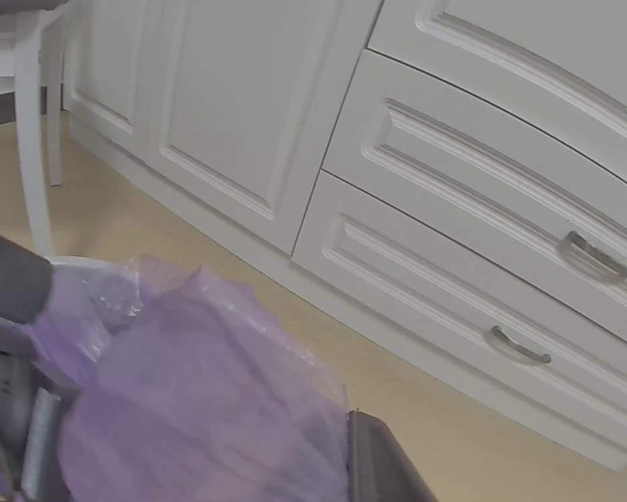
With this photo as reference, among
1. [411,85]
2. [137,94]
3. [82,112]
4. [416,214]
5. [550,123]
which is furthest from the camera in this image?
[82,112]

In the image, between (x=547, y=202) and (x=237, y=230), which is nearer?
(x=547, y=202)

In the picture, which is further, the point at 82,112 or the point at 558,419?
the point at 82,112

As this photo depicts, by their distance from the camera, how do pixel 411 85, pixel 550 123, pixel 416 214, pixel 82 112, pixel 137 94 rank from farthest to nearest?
pixel 82 112 > pixel 137 94 > pixel 416 214 > pixel 411 85 > pixel 550 123

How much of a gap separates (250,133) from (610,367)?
26.98 inches

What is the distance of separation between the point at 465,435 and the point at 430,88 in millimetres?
535

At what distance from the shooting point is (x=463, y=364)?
0.537m

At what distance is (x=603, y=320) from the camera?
380 mm

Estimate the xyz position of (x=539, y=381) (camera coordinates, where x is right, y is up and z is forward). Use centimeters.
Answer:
(36.4, -21.6, 47.2)

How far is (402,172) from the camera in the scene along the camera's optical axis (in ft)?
1.470

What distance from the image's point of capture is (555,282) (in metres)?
0.398

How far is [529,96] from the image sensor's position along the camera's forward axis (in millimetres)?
332

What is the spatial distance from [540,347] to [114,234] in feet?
2.576

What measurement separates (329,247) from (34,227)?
0.433m

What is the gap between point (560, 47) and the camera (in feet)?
0.960

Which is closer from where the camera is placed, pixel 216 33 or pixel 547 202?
pixel 547 202

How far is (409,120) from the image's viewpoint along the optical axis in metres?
0.413

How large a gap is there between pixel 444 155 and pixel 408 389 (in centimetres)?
38.7

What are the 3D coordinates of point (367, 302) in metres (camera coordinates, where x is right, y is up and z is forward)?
(0.091, -0.086, 0.570)

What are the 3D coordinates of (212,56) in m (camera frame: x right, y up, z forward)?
(-0.173, 0.319, 0.515)

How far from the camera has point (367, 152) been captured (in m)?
0.460

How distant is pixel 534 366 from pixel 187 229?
2.311 feet

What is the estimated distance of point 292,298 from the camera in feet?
2.139
